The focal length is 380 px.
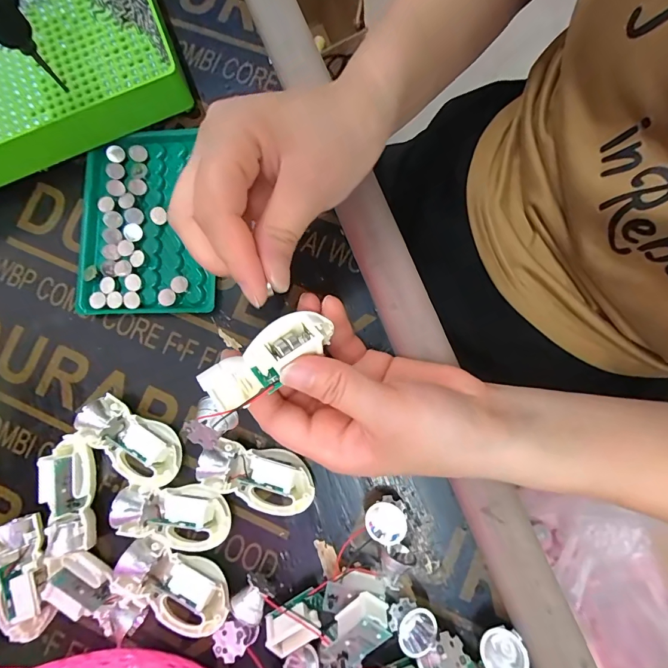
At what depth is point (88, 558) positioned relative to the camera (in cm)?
22.0

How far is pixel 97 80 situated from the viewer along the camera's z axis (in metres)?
0.26

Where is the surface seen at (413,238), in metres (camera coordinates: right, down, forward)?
(0.069, -0.084, 0.331)

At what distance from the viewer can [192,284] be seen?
0.25 metres

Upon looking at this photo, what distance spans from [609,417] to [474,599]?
130 mm

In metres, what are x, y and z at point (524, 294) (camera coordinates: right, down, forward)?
(0.145, -0.030, 0.288)

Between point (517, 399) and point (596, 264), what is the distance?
0.11m

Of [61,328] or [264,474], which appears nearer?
[264,474]

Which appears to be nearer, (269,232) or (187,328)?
(269,232)

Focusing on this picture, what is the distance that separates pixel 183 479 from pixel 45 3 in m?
0.35

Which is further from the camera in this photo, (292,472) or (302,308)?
(292,472)

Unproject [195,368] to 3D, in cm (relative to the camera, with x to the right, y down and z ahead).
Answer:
(-9.1, 2.3, 24.9)

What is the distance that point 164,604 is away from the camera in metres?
0.21

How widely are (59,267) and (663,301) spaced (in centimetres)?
38.6

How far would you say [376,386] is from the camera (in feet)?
0.55

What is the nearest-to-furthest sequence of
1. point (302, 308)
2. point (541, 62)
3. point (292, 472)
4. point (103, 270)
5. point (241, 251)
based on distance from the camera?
1. point (241, 251)
2. point (302, 308)
3. point (292, 472)
4. point (103, 270)
5. point (541, 62)

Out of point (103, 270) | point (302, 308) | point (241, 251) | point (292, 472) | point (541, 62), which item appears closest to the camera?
point (241, 251)

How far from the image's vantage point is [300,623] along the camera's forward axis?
0.20 m

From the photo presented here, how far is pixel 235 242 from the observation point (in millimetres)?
156

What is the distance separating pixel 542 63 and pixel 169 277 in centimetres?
33.7

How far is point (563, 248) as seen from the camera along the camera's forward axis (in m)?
0.26

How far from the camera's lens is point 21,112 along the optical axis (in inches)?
10.46

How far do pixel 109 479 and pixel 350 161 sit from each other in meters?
0.24
